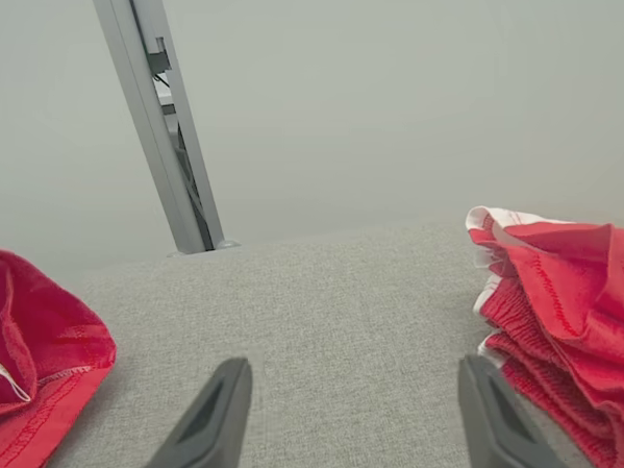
Q1. Camera distance of point (176, 101)?
A) 68.9 cm B) 167.1 cm C) 107.3 cm
A1. A

Q2. Figure out whether point (422, 293) or point (319, 397) is nearer the camera.
A) point (319, 397) B) point (422, 293)
A2. A

Q3. the depth at point (442, 41)?
A) 67.8 cm B) 114.3 cm C) 40.3 cm
A3. A

Q4. Which of point (423, 363) and point (507, 126) is the camera farther from?
A) point (507, 126) B) point (423, 363)
A4. A

Q5. What's the depth of point (346, 57) in this frame?
A) 33.0 cm B) 67.9 cm
A5. B

Q6. How far is point (176, 101) to point (442, 41)?
A) 20.3 cm B) 33.9 cm
A6. B

